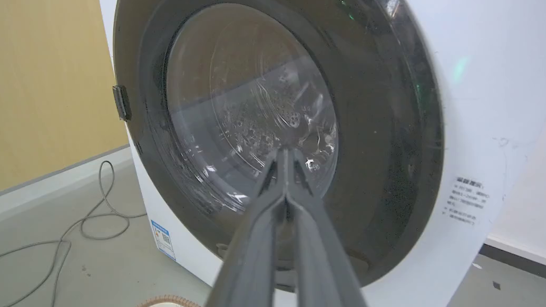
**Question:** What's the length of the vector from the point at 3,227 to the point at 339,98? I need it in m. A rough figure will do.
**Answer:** 1.13 metres

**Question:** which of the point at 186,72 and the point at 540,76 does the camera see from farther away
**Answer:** the point at 186,72

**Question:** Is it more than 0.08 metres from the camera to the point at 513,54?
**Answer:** yes

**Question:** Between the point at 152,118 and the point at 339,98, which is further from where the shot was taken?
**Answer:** the point at 152,118

